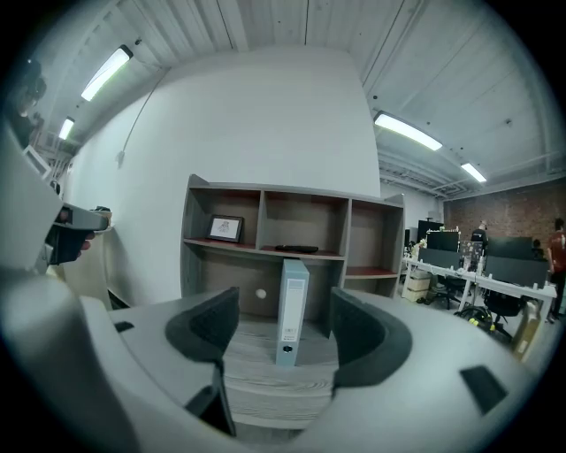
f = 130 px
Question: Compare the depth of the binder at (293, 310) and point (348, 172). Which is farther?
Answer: Point (348, 172) is the more distant one.

